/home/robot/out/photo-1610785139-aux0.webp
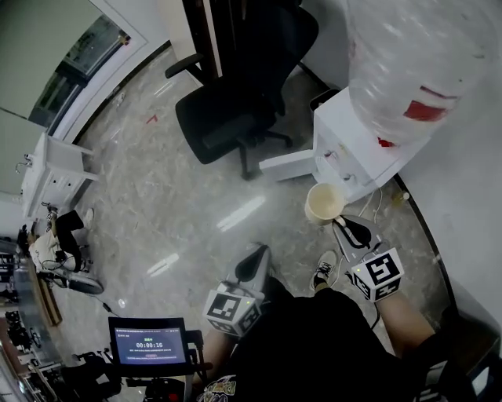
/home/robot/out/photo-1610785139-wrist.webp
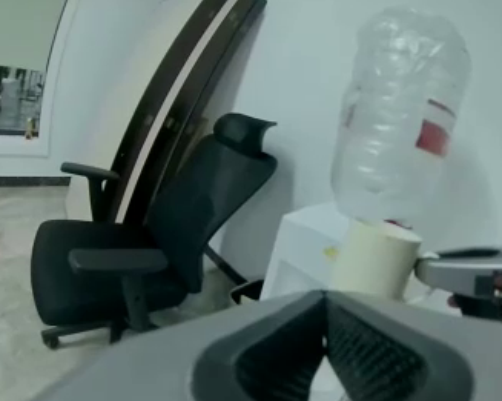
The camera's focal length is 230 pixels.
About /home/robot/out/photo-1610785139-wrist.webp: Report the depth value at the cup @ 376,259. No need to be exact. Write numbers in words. Twenty centimetres.
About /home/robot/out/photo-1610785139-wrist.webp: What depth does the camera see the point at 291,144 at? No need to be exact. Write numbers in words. One hundred one centimetres.
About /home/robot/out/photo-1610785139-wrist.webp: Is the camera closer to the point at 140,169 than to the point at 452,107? Nope.
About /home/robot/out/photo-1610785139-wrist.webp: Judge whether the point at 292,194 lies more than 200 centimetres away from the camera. Nope.
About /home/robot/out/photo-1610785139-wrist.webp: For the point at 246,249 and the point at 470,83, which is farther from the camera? The point at 246,249.
